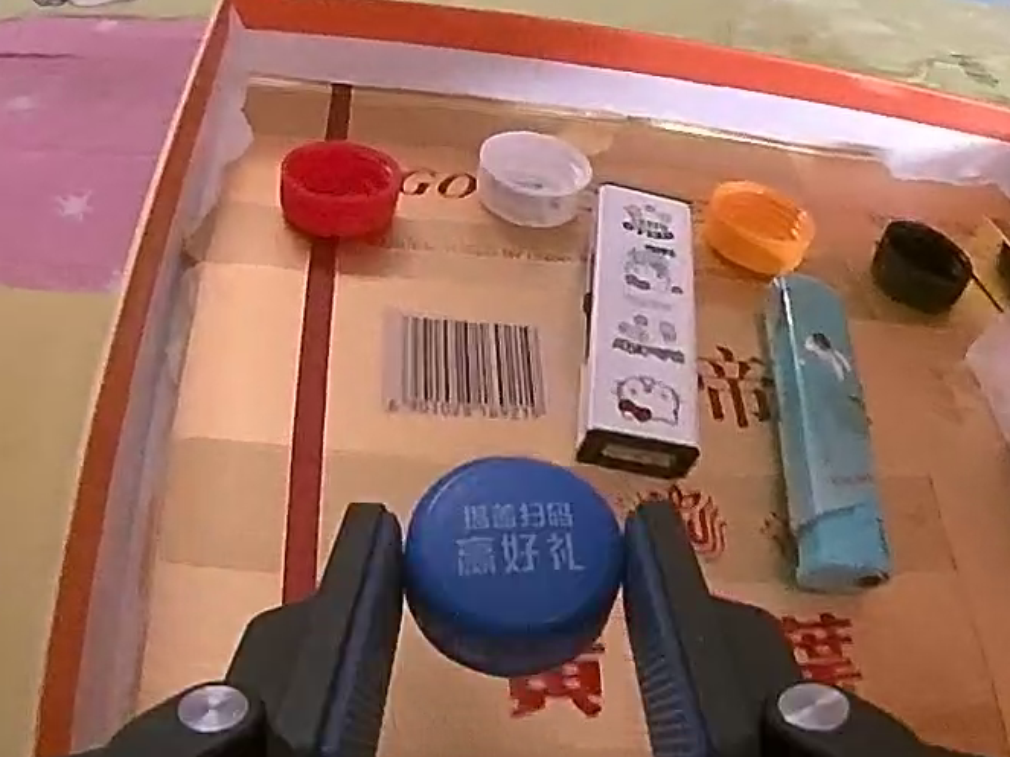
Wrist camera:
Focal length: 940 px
- Assuming they are the same real size, which would fill less of this camera's frame, the black cap @ (923, 264) or the blue cap @ (515, 561)?
- the black cap
- If I pad the canvas so the teal lighter ends up centred, which side needs no padding, right or left?
- left
- To slide the teal lighter toward the centre of the photo, which side of it should you push on, left or right?
- right
- After a 180-degree roll of the camera about its lens axis, is the black cap @ (923, 264) pictured to the right or left of the white cap @ (535, 180)?
- left
- Reading the image from its left edge, does the white cap @ (535, 180) come later than the red cap @ (340, 188)?
- yes
- After mirroring the image left-to-right, would the red cap @ (340, 188) sit to the right or left of the black cap @ (923, 264)?
- right
